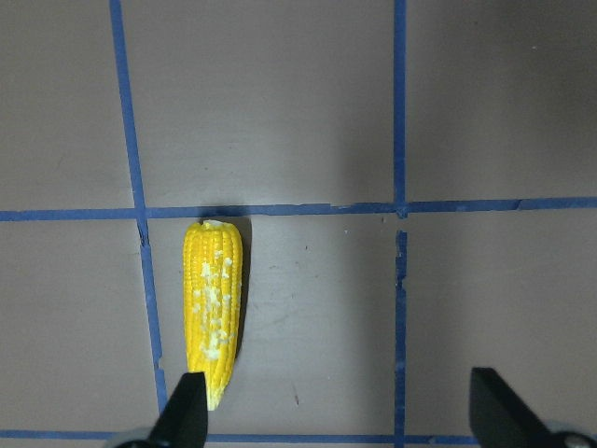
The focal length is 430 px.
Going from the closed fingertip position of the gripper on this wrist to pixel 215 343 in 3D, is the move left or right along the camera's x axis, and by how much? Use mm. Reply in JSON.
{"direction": "left", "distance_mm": 89}

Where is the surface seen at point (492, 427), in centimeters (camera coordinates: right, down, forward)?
(5.6, 6.0, 12.7)

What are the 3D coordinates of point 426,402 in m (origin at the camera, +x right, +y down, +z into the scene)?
(0.125, 0.181, 0.435)

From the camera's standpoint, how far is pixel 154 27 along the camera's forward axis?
0.37m

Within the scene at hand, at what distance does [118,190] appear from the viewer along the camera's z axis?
1.316 ft

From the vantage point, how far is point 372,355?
16.79 inches

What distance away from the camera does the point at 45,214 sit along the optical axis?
1.342 feet

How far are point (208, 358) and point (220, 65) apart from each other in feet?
0.84

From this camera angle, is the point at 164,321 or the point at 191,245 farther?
the point at 164,321

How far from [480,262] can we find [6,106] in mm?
456

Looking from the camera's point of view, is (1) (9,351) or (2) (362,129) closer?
(2) (362,129)

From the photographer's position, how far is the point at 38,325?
1.433 ft

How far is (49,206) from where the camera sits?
40.8cm

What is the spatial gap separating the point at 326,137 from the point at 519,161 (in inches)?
6.66

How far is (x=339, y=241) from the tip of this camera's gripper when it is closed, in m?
0.25

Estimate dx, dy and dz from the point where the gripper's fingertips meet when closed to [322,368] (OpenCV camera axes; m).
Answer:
(0.008, 0.087, 0.272)

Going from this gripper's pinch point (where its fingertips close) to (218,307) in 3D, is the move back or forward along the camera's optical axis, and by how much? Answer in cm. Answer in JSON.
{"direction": "forward", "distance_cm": 21.3}

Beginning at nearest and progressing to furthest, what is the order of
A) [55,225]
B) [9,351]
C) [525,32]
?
[525,32], [55,225], [9,351]

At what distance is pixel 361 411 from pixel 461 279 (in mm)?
169

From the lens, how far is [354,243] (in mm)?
401

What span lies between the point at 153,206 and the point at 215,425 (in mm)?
239

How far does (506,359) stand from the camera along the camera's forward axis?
420 millimetres

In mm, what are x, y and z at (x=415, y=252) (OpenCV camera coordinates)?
(105, 27, 400)

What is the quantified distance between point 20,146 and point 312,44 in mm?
281

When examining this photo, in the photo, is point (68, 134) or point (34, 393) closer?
point (68, 134)

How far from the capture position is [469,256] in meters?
0.40

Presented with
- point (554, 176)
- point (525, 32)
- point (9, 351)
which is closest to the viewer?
point (525, 32)
